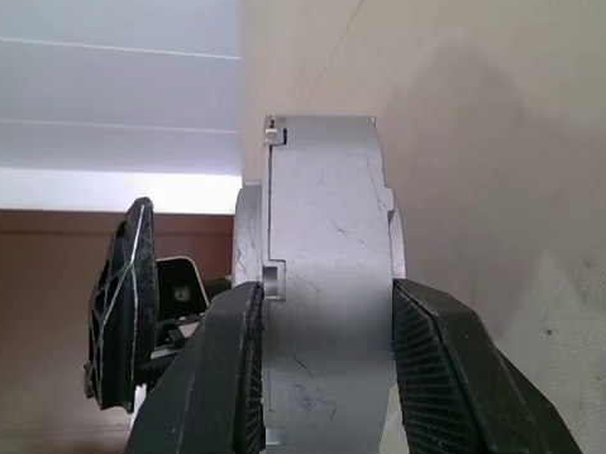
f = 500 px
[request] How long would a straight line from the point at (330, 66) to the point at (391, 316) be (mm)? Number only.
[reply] 267
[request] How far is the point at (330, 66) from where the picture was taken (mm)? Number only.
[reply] 333
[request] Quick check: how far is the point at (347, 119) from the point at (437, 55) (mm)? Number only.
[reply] 89
